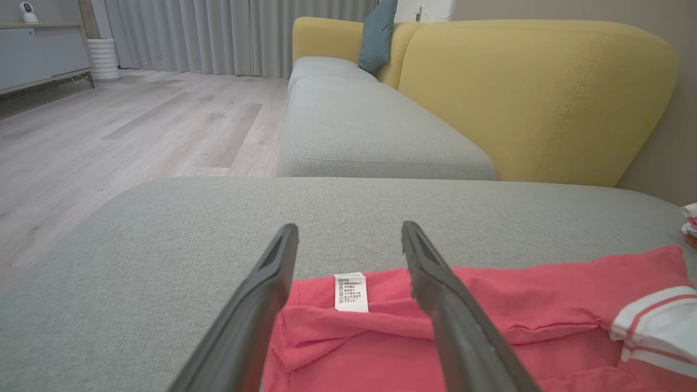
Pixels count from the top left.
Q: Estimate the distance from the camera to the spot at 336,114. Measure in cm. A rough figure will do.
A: 80 cm
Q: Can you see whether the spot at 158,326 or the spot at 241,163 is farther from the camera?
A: the spot at 241,163
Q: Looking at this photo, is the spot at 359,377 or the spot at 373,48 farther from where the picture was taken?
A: the spot at 373,48
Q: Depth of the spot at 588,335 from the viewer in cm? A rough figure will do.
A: 21 cm
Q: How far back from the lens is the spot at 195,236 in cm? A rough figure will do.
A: 29 cm
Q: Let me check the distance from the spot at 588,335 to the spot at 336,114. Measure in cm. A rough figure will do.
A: 74 cm
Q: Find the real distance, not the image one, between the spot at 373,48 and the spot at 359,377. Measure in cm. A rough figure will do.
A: 191 cm
